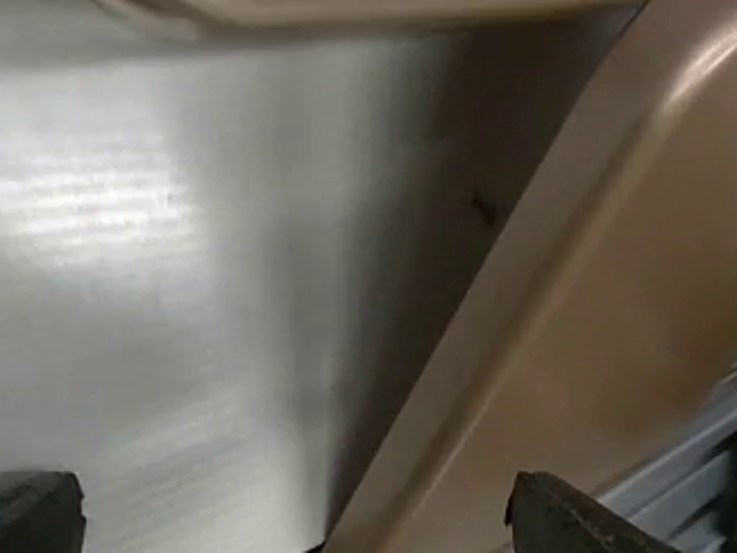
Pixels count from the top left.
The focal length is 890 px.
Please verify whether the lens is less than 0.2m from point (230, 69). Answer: Yes
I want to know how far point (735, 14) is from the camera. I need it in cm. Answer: 13.9cm
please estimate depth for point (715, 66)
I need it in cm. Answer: 14.0cm
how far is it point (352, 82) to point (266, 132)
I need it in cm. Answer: 2.3cm
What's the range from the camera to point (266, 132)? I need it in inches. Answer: 6.4in
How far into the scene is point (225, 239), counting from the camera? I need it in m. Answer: 0.160m
